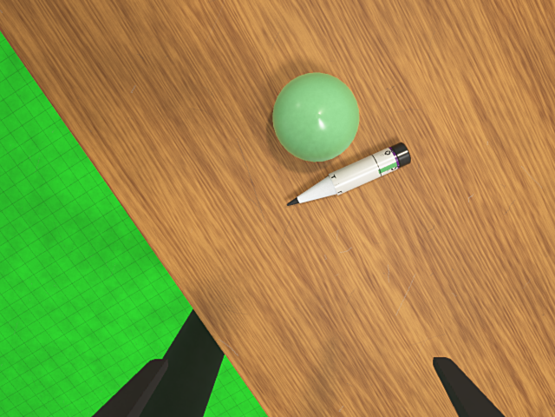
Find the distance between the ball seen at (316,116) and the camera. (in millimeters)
Close to 224 millimeters.
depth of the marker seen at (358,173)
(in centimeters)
Its depth is about 26.8 centimeters.
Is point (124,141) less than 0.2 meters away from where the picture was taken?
no
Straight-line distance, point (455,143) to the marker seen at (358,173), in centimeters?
7.9 centimeters
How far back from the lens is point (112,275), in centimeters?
It's 120.8 centimeters away.
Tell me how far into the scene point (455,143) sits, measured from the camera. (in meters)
It's roughly 0.277 meters from the lens.
